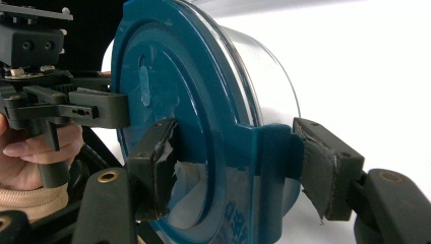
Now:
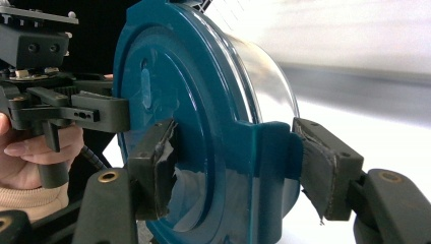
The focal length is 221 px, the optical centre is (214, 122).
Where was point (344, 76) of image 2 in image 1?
out of view
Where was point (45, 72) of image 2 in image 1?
moved
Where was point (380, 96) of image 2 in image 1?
out of view
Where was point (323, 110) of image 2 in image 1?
[305, 12]
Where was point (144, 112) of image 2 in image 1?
moved
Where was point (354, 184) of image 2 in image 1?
on the gripper
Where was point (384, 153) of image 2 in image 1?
[381, 35]
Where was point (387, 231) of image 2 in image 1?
on the gripper
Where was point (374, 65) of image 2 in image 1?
out of view
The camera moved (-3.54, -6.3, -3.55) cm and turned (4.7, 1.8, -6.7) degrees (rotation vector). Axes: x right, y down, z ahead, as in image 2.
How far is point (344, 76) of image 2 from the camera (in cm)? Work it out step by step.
In image 1: out of view, so can't triangulate
Estimated depth: about 25.9 cm
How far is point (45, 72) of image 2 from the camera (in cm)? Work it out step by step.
In image 1: it moved, so can't triangulate
Estimated depth: about 19.6 cm
